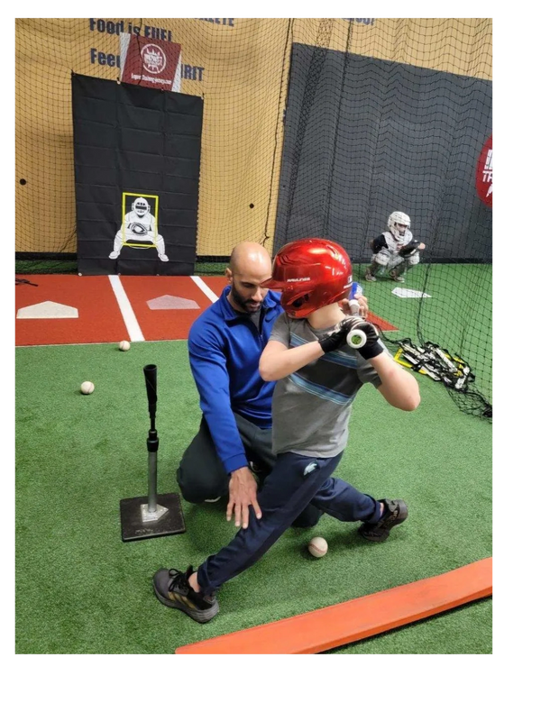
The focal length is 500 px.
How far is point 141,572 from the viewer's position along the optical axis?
225cm

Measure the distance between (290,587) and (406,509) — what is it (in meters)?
0.73

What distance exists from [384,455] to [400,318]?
3530 millimetres

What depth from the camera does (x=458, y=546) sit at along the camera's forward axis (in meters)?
2.60

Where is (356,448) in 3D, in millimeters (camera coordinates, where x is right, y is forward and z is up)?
(590, 3414, -602)

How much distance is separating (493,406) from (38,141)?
6.71 meters

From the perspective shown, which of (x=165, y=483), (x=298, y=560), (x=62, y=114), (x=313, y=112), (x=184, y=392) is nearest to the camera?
(x=298, y=560)

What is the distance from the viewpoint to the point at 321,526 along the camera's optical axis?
266 centimetres

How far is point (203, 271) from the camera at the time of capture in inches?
314

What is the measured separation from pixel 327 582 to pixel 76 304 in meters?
4.61

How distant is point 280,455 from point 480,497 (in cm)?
172

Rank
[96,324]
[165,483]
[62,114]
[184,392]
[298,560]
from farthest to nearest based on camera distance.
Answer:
[62,114] > [96,324] > [184,392] > [165,483] > [298,560]

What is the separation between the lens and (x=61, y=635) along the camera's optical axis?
1.90 meters

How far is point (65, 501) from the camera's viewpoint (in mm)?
2643

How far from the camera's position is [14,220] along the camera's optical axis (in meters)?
7.18

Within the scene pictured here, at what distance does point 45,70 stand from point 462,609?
775 cm

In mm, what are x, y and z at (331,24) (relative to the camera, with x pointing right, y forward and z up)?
(975, 7988, 5382)

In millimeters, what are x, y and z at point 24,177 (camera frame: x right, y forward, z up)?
(-3463, 7027, 2586)

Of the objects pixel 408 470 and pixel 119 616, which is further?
pixel 408 470

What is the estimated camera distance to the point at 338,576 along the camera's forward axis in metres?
2.35

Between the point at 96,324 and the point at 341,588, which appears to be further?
the point at 96,324

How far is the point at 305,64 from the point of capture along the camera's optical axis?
8000 mm
